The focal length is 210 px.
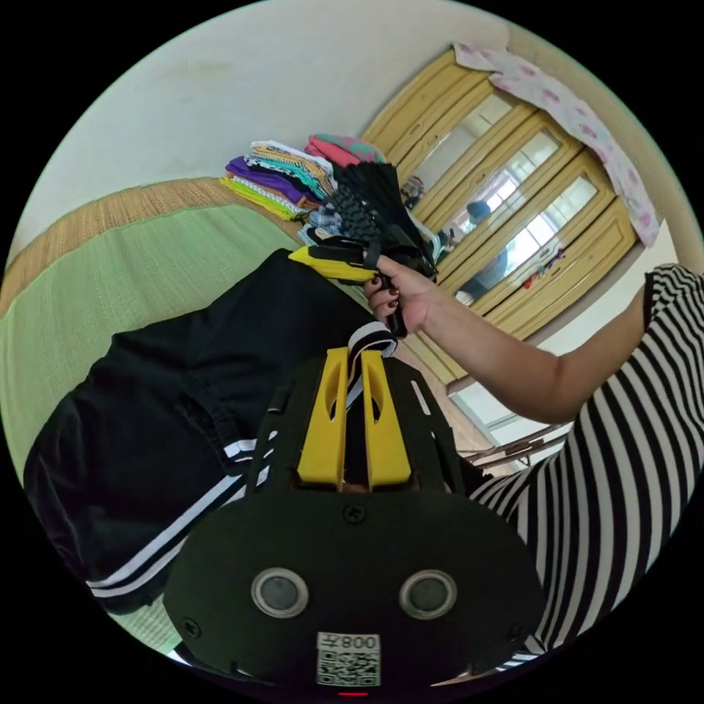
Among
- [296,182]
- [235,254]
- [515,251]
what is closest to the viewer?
[235,254]

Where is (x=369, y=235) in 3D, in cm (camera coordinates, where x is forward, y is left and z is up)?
(52.5, -3.9, 34.7)

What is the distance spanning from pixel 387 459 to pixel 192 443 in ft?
0.831

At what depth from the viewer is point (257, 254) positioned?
0.444m

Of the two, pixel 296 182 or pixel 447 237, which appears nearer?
pixel 296 182

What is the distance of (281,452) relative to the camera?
0.067 m

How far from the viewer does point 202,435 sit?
7.98 inches

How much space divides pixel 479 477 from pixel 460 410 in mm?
1607

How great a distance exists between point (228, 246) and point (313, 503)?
0.556m

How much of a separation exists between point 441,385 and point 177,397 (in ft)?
6.162

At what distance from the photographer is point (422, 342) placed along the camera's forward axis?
1.661 meters

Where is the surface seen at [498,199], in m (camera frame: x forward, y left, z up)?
(0.870, -0.893, 0.993)

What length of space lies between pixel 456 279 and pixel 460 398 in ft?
3.382

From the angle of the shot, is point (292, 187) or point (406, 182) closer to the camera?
point (292, 187)

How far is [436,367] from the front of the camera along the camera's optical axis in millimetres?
1758

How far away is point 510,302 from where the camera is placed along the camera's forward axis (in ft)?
3.796

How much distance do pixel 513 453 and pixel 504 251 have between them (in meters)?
1.200

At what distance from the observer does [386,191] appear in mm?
462

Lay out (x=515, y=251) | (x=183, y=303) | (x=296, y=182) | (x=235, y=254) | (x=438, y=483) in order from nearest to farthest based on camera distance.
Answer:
(x=438, y=483)
(x=183, y=303)
(x=235, y=254)
(x=296, y=182)
(x=515, y=251)

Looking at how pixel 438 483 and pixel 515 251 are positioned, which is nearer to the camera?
pixel 438 483

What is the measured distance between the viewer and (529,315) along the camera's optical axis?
3.715 ft

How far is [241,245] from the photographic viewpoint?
430 millimetres

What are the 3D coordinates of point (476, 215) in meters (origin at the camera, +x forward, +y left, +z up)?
(0.984, -0.761, 0.904)
